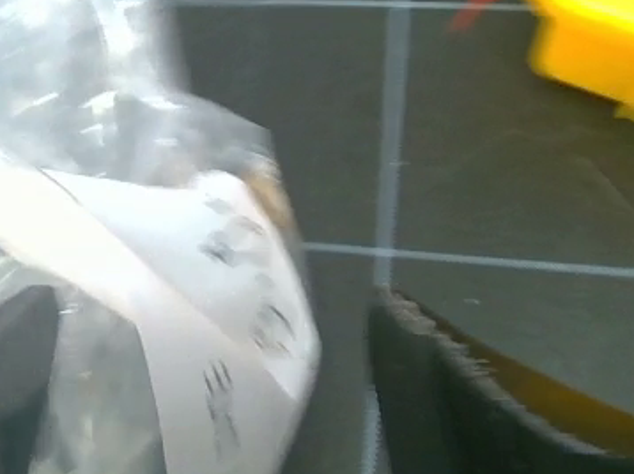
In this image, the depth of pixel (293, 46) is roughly 286 millimeters.
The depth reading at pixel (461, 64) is 281 millimeters.
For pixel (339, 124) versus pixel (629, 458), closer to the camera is pixel (629, 458).
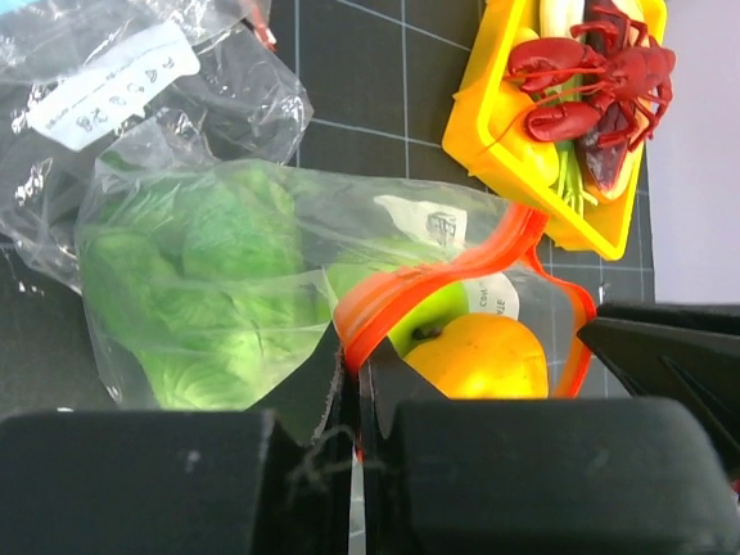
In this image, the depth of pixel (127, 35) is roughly 290 millimeters.
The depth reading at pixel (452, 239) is 223 millimeters.
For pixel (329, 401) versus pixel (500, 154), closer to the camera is pixel (329, 401).
